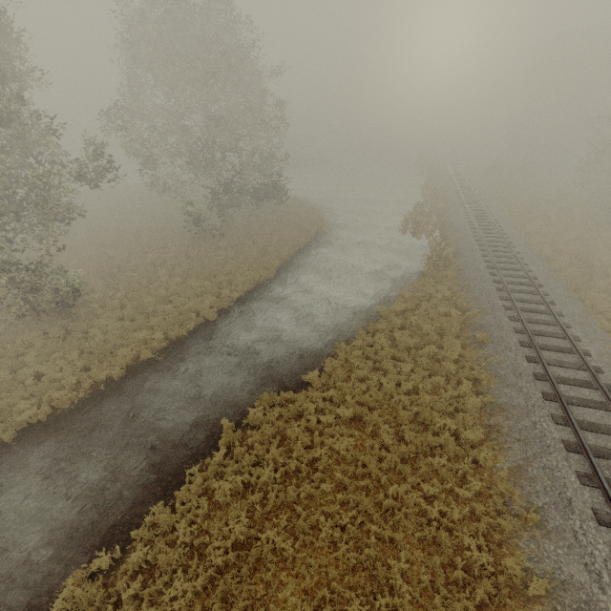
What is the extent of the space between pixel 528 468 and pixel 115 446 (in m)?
13.2

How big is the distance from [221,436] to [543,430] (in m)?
10.6

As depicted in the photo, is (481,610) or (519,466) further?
(519,466)

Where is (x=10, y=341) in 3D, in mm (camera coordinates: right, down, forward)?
(-15044, 1823, 15555)

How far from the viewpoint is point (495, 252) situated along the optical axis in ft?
70.4

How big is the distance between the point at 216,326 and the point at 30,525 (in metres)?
9.75

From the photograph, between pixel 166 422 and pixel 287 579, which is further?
pixel 166 422

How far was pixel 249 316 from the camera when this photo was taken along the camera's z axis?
56.4ft

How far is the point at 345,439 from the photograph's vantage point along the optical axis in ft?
33.8

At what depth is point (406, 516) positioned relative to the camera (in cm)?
838

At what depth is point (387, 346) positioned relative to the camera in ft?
45.6

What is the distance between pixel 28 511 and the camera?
8969 mm

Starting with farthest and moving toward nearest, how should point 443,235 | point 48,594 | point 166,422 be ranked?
point 443,235
point 166,422
point 48,594

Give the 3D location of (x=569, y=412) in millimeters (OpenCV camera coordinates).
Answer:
(8560, 3483, 9906)

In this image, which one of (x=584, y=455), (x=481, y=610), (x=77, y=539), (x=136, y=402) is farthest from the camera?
(x=136, y=402)

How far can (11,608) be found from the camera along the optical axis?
7.16m

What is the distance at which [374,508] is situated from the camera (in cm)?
859

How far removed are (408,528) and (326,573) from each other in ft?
7.94

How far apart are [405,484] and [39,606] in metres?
9.41

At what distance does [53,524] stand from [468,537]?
11169 mm

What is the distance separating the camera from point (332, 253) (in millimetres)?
24578

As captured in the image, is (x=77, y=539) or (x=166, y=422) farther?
(x=166, y=422)
